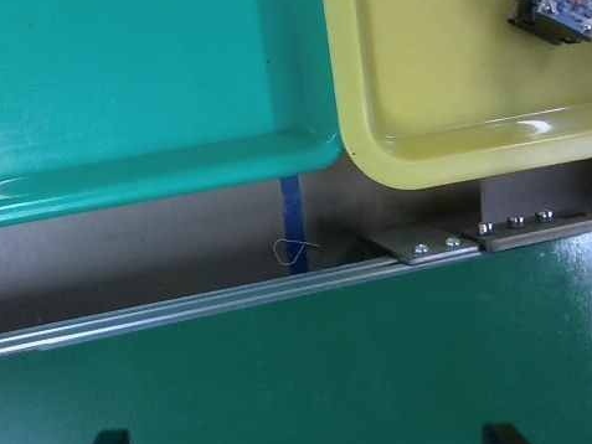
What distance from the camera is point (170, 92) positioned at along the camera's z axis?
0.931 ft

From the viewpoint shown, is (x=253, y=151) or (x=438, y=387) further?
(x=253, y=151)

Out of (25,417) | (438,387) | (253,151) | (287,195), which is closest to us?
(25,417)

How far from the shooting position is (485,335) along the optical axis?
261 millimetres

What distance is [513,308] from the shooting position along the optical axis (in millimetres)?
261

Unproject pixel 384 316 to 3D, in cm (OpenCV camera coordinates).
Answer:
(3.8, 4.1, 25.1)

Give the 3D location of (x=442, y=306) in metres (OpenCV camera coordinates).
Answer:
(0.063, 0.037, 0.255)

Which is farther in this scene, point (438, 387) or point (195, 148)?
point (195, 148)

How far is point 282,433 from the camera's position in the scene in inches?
9.93

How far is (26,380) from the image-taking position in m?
0.229

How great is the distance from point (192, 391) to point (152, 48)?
16.3 centimetres

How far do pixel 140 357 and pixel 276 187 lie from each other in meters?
0.114

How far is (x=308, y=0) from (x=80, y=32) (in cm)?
11.0

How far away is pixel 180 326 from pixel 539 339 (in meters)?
0.160

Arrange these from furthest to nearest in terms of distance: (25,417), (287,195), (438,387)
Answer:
(287,195) > (438,387) > (25,417)

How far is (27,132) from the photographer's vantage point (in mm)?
275

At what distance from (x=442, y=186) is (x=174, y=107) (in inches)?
5.86

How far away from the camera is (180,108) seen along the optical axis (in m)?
0.286

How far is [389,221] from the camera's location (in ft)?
1.042

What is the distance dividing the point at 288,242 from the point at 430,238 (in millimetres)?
75

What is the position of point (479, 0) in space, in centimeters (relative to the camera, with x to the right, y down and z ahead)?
(9.4, -11.4, 30.4)

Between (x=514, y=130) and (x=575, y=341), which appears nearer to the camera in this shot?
(x=575, y=341)

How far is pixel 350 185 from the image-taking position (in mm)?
310
